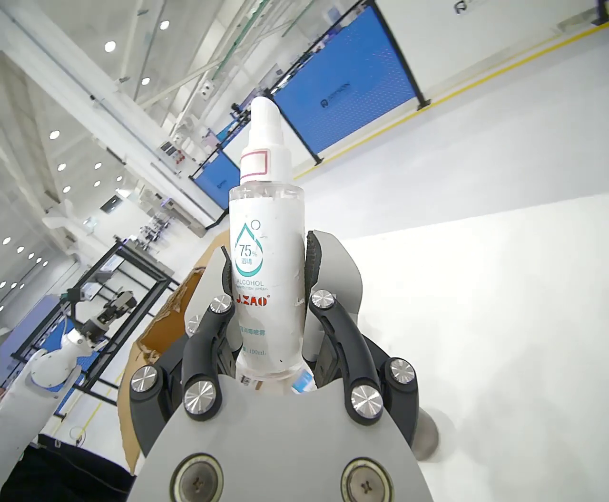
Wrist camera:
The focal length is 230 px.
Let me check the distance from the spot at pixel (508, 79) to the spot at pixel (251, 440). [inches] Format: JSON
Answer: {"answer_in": 105.1}
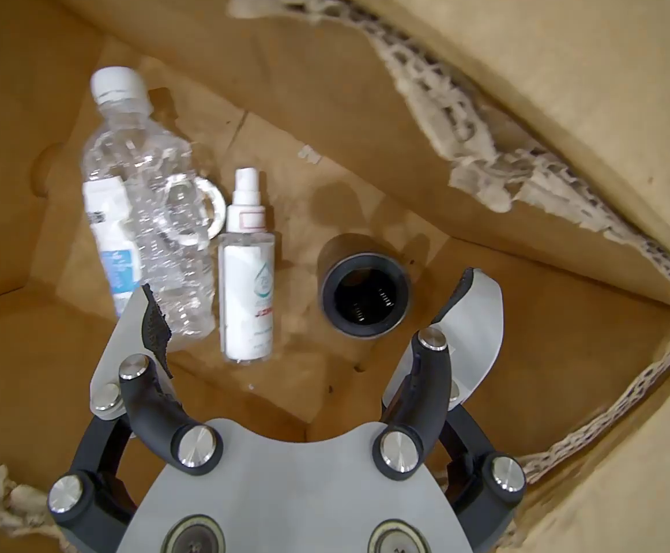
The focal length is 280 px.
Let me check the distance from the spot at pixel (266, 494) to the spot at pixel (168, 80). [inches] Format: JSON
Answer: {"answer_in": 24.3}
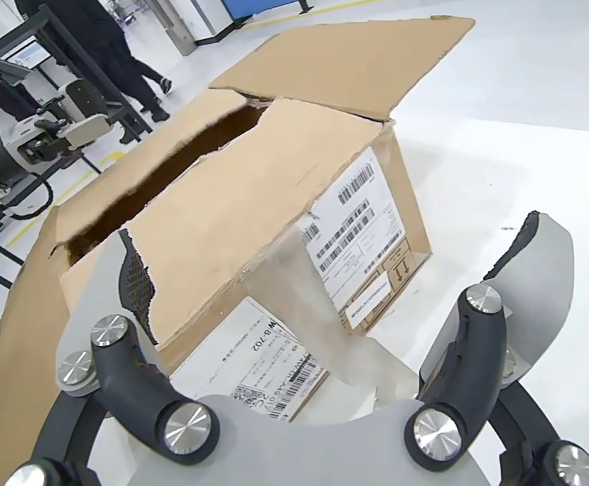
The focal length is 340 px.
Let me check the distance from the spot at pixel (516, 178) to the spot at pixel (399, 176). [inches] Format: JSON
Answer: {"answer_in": 6.5}
